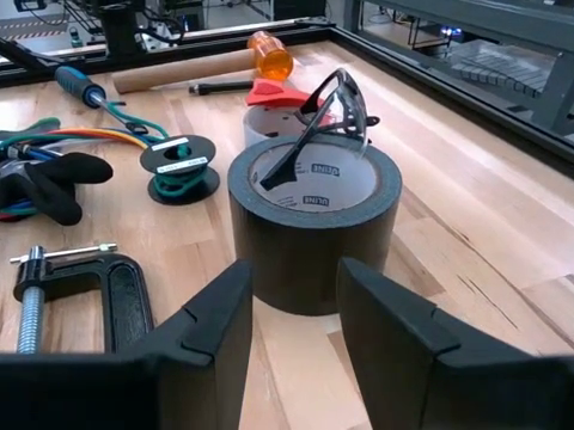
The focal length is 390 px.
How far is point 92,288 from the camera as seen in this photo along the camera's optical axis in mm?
258

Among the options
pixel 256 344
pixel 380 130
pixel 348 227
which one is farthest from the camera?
pixel 380 130

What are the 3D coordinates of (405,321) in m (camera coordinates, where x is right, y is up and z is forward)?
(0.021, -0.019, 0.070)

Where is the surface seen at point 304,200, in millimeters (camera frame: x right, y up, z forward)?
(12, 11, 278)

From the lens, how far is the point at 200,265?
0.279 m

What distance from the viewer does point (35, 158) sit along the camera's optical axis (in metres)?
0.370

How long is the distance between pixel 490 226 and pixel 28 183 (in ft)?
1.224

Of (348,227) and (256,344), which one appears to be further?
(256,344)

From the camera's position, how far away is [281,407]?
20.1cm

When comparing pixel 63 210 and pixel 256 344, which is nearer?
pixel 256 344

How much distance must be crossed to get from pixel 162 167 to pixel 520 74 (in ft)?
4.822

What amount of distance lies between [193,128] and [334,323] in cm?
30.5

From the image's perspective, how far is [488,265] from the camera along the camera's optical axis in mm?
282

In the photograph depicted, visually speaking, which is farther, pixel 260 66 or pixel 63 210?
pixel 260 66

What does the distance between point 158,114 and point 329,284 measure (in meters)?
0.361

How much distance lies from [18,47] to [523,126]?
0.694m

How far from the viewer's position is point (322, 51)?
668 mm

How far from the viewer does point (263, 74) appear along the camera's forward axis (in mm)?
550

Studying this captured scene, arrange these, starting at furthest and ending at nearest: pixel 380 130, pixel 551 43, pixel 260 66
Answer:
1. pixel 551 43
2. pixel 260 66
3. pixel 380 130

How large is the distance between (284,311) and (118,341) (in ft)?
0.330

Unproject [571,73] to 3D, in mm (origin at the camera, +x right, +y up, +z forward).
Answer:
(791, 396, 1139)

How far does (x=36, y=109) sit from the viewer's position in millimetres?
506

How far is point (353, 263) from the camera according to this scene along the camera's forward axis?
0.101m
